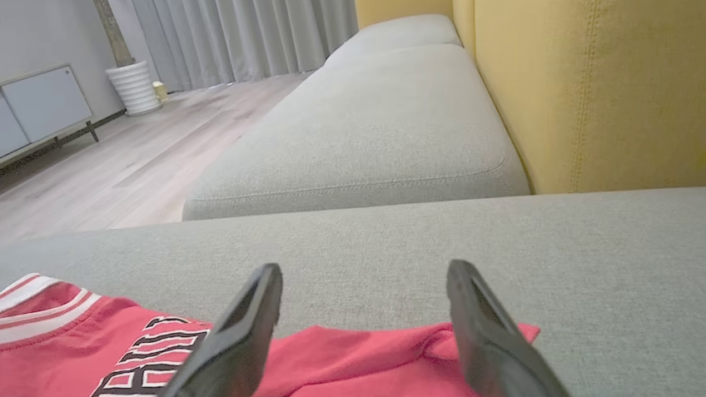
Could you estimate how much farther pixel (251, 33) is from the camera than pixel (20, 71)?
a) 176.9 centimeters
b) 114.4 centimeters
b
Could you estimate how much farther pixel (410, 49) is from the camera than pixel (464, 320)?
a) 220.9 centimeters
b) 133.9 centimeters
b
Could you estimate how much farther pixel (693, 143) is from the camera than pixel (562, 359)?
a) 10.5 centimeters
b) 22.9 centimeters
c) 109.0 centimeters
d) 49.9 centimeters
b
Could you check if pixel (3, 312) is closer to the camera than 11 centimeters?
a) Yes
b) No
b
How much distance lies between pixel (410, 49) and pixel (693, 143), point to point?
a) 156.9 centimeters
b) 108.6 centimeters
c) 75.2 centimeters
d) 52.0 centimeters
b
